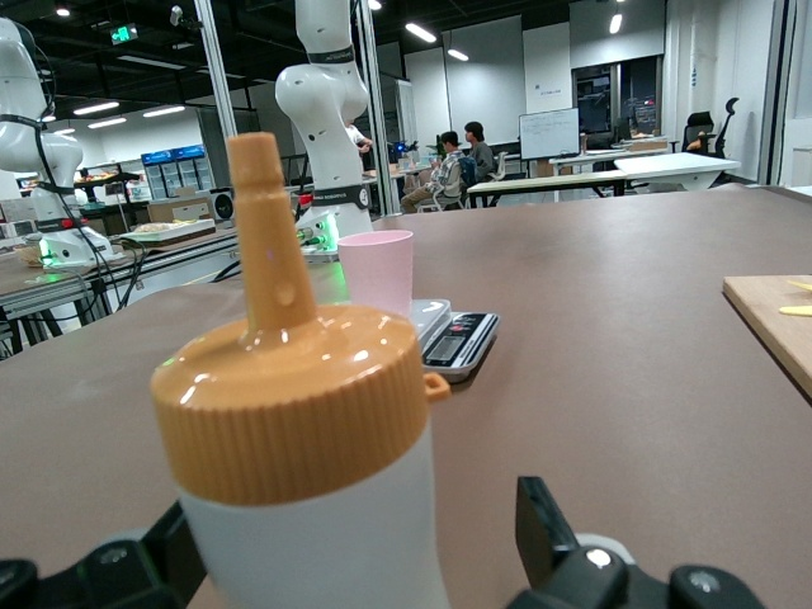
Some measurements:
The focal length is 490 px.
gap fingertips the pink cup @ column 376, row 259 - 0.31m
